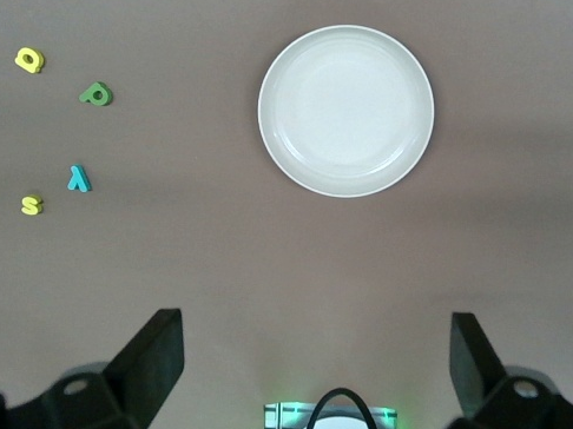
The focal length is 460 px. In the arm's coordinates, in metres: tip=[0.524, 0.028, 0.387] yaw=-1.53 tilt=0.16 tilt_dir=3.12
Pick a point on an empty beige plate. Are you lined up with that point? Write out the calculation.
Empty beige plate: at (346, 111)
Where the gripper would land: (341, 117)
Gap right in the image ≈ 0.006 m
Gap up in the image ≈ 0.008 m
Image right, in the arm's axes = (cos(yaw), sin(yaw)) = (cos(-1.53), sin(-1.53)) = (0.041, -0.999)
Image up, in the arm's axes = (-sin(yaw), cos(yaw)) = (0.999, 0.041)
Move = gap right × image right + gap up × image up = 0.006 × (0.041, -0.999) + 0.008 × (0.999, 0.041) = (0.008, -0.006) m
Goal = tip + move = (0.524, 0.028) + (0.008, -0.006) = (0.532, 0.022) m
Distance to move = √(0.008² + (-0.006)²) = 0.010 m
Lined up (within 0.02 m)? 0.010 < 0.02, so yes
